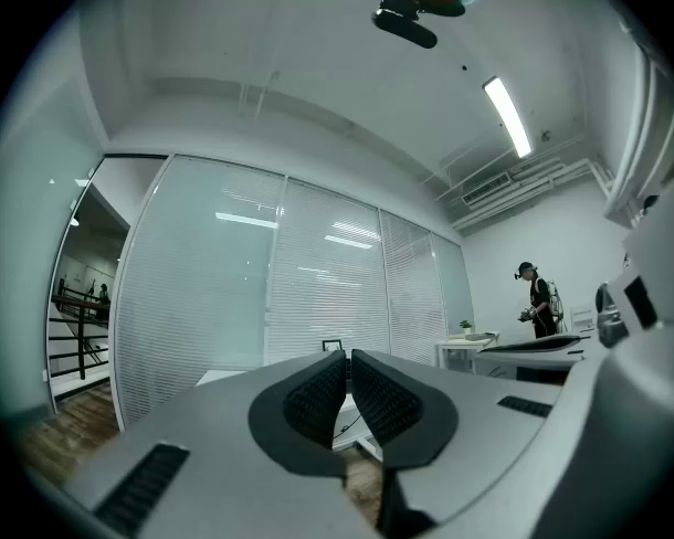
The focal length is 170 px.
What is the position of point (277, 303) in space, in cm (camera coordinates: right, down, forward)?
(-42.6, 24.3, 116.4)

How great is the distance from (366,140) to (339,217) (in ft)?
5.452

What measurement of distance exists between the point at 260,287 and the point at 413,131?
8.905 feet

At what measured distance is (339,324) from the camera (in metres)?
1.330

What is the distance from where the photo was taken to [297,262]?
4.319 ft

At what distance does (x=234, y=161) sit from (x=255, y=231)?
0.759 m

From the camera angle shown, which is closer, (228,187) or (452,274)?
(228,187)

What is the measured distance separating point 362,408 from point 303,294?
47.88 inches

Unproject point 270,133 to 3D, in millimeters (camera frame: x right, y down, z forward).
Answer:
(-789, -1571, 1542)

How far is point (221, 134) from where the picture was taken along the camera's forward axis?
1.266 metres

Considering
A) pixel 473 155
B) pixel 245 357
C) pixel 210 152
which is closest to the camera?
pixel 245 357

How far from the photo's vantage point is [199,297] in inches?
36.67

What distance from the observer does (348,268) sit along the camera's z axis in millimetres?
1513

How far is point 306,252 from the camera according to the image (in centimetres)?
137.4

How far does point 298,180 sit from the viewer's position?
5.045ft

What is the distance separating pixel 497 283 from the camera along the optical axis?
2.245 meters

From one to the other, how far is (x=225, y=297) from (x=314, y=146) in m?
1.940

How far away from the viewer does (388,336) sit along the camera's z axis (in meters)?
1.504

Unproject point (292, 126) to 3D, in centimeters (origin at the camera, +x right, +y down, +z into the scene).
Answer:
(-59.5, -183.6, 172.4)

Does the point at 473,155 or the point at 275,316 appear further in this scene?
the point at 473,155

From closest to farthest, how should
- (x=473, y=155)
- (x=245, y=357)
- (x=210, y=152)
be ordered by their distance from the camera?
(x=245, y=357) → (x=210, y=152) → (x=473, y=155)

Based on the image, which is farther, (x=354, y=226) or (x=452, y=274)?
(x=452, y=274)

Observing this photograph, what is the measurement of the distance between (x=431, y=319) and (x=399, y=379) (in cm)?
222.0
